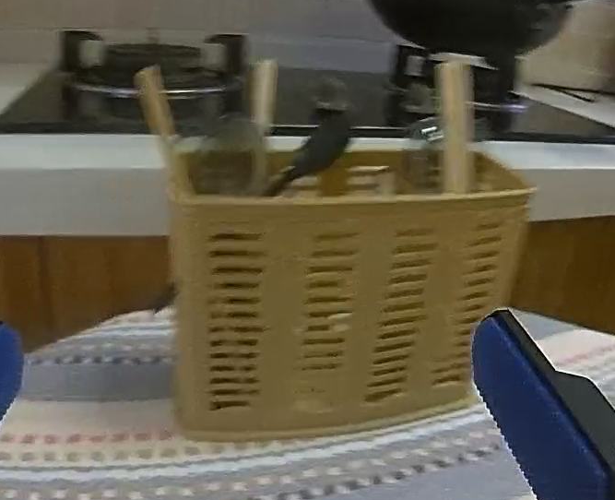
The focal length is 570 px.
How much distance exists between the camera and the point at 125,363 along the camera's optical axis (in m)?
0.35

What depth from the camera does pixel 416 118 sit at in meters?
0.56

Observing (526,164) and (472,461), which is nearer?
(472,461)

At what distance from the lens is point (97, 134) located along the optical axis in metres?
0.43

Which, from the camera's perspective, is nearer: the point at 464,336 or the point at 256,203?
the point at 256,203

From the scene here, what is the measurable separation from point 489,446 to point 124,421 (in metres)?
0.21

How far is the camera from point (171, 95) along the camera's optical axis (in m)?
0.57

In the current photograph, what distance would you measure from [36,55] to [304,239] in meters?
0.78

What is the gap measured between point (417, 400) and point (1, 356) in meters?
0.27

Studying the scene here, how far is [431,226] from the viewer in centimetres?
26.7

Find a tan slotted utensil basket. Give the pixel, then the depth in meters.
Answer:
(347,292), 0.273 meters

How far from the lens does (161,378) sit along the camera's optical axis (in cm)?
34.4

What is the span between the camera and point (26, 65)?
30.10 inches

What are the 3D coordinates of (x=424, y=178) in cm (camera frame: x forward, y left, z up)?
(32.3, -6.8, 4.0)

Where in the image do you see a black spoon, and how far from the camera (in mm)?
(324, 145), 289 mm

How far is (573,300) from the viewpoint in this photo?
1.921 feet

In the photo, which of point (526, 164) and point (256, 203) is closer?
point (256, 203)

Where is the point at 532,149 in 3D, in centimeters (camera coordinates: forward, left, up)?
(52.5, -22.4, 9.2)

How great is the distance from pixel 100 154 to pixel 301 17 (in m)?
0.66
